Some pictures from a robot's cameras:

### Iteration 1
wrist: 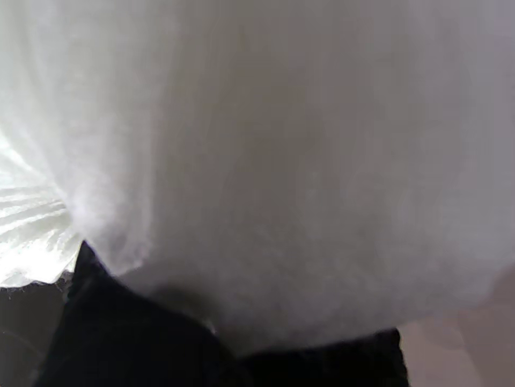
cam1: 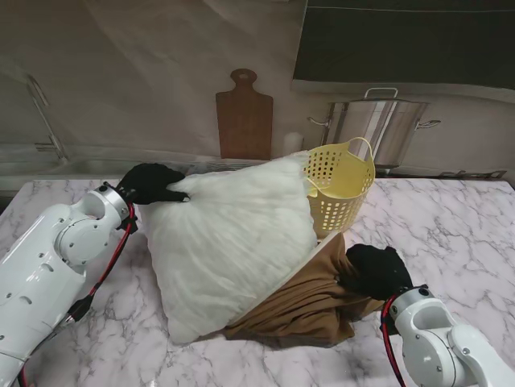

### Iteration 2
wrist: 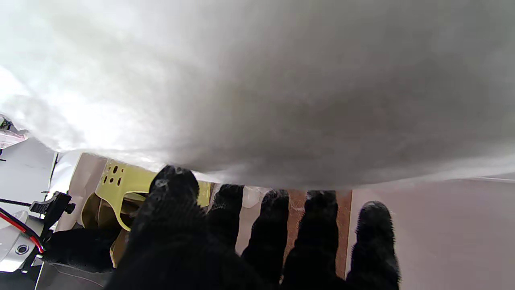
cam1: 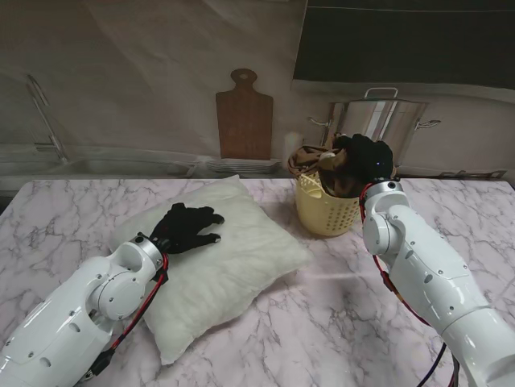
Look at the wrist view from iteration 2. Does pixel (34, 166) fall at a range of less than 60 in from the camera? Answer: Nope.
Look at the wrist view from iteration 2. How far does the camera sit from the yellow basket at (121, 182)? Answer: ~13.2 in.
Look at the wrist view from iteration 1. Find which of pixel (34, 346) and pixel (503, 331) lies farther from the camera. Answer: Pixel (34, 346).
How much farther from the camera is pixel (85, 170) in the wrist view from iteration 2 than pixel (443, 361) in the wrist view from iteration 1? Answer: 21.5 in.
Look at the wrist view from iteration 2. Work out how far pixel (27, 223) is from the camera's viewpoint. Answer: ~11.9 in.
